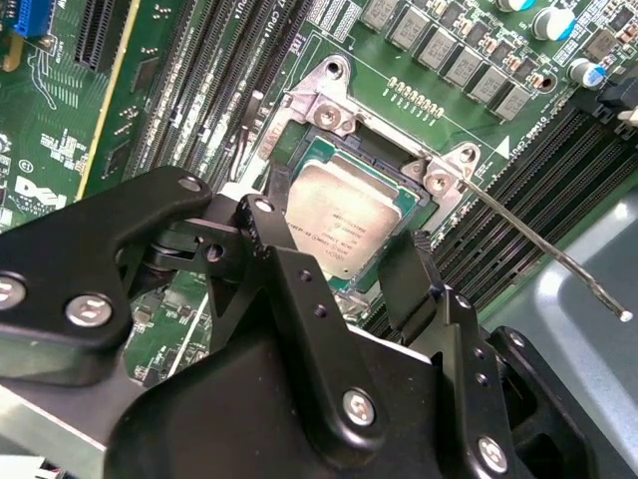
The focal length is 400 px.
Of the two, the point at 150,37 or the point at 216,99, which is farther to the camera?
the point at 216,99

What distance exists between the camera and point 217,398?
0.061m

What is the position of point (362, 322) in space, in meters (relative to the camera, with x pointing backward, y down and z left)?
(-0.185, 0.040, -0.021)

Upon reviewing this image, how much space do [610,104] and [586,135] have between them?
18 mm

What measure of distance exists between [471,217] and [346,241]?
1.96 inches

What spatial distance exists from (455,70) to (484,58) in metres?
0.011

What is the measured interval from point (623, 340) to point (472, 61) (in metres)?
0.106

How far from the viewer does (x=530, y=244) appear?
0.160 meters

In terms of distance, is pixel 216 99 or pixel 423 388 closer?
pixel 423 388

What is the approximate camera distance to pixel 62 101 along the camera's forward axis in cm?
13.3

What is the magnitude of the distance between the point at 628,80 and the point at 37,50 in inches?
7.12

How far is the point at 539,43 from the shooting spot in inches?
4.77

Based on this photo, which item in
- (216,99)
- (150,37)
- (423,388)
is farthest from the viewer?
(216,99)

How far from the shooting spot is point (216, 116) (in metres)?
0.134

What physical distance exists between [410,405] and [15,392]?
66mm

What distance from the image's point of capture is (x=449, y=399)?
8.0 centimetres

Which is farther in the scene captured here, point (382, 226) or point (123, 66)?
point (382, 226)

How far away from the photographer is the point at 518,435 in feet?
0.306

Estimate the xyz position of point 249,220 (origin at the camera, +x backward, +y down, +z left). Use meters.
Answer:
(-0.104, -0.005, 0.018)

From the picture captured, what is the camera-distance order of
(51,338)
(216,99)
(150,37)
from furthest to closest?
(216,99)
(150,37)
(51,338)

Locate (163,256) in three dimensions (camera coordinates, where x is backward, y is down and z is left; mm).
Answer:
(-99, 5, 39)

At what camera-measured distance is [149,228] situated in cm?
8.6

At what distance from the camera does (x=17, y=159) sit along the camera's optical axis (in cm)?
14.5
